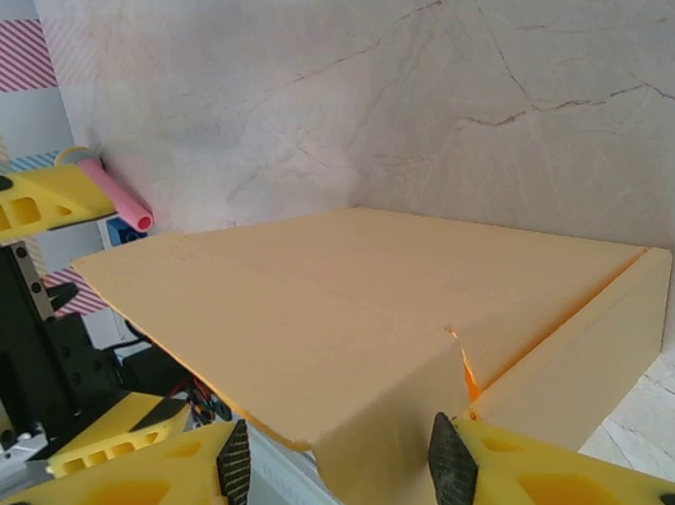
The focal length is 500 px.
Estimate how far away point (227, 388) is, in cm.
9.4
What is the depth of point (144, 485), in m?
0.070
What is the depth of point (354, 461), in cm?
8.5
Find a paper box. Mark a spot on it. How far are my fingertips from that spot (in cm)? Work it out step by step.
Where the fingertips would meet: pixel (339, 446), depth ≈ 9.3 cm
Paper box: pixel (334, 325), depth ≈ 11.5 cm
Forward = object depth - fingertip depth = 11.5 - 9.3 = 2.2 cm
Right of the fingertips ≈ -0.1 cm
Down from the fingertips ≈ -2.0 cm
Total distance = sqrt(forward^2 + right^2 + down^2) = sqrt(2.2^2 + (-0.1)^2 + (-2.0)^2) = 3.0 cm
